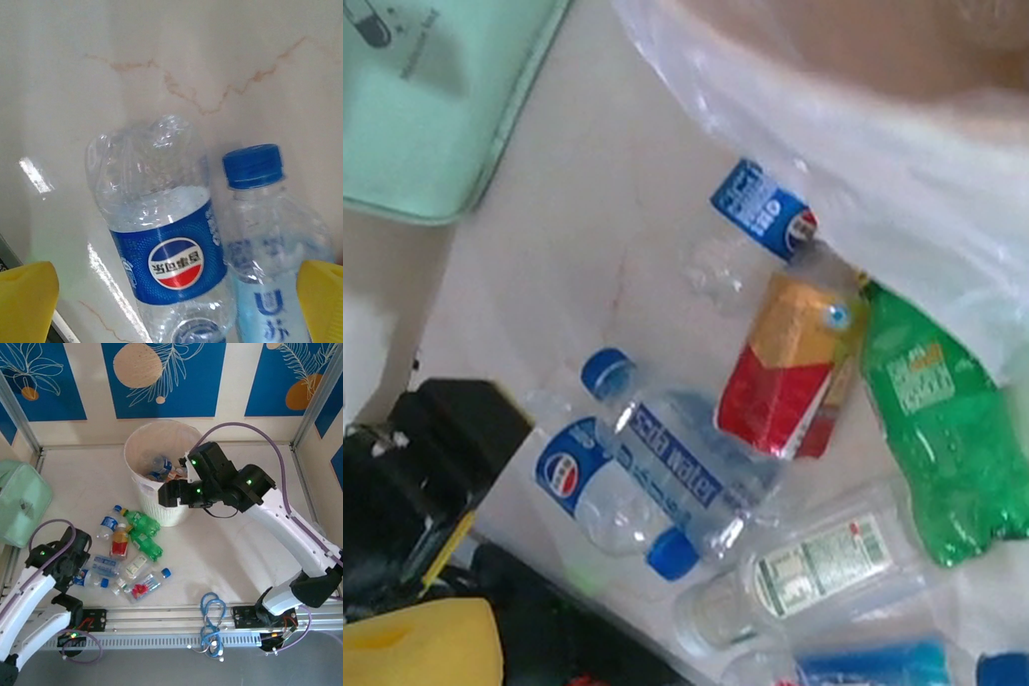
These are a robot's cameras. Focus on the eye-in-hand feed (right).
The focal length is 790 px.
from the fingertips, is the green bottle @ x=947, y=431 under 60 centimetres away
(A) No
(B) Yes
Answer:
(B)
